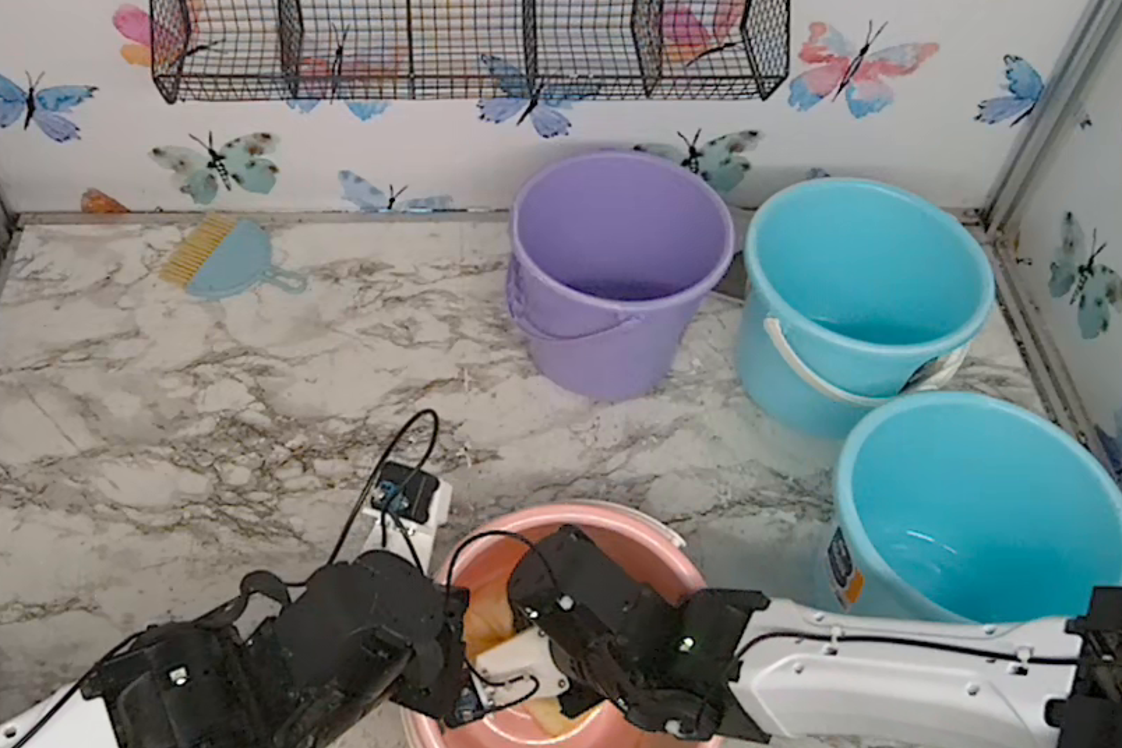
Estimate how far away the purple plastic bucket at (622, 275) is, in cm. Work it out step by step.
Actual span ≈ 25.7 cm
Edge pixels: (614, 401), (629, 149)
Span in the image = √((629 - 614)² + (401 - 149)²) = 252 px
Focal length ≈ 1050 px
Depth = focal length × actual span / span in the image = 1050 × 25.7 / 252 = 107.1 cm
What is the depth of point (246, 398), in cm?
107.4
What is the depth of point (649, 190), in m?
1.017
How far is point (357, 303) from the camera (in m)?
1.160
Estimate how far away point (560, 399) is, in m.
1.072
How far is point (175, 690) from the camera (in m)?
0.511
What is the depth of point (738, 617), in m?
0.619
